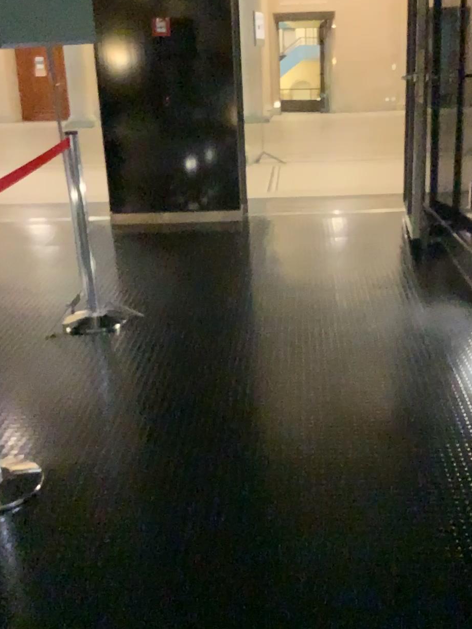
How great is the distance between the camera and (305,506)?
2.74 metres

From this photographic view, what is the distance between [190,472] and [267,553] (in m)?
0.57

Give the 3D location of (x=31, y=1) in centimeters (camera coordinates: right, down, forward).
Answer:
(-98, -150, 406)

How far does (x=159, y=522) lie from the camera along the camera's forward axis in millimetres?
2702

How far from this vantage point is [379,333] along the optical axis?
13.9 ft

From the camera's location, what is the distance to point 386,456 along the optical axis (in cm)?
302

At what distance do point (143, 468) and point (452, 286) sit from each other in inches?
101

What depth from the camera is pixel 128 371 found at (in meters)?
3.95

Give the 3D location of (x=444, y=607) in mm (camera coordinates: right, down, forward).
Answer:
(570, 800, 2224)

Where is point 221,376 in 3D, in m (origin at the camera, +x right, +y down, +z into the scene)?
(-0.07, 0.28, 3.84)

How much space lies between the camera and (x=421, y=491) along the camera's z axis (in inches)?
109

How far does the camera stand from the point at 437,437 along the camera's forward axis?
313 cm

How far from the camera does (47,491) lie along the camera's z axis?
116 inches

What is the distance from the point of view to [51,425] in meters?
3.40

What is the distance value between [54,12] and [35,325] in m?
1.62
